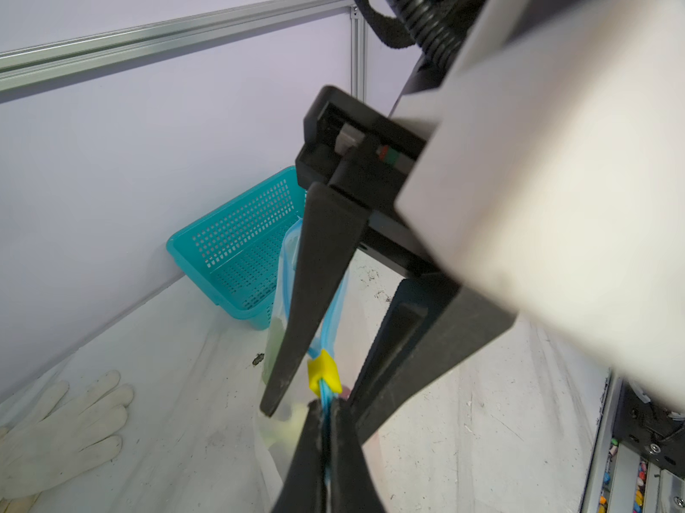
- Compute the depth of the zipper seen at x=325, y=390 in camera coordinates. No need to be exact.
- 9 centimetres
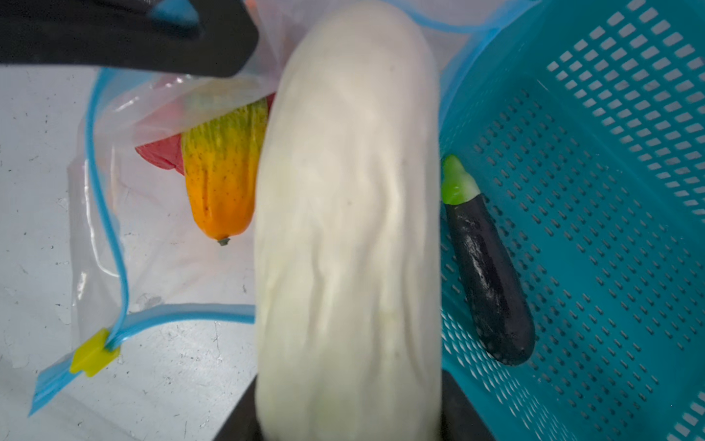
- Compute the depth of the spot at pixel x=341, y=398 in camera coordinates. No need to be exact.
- 6 centimetres
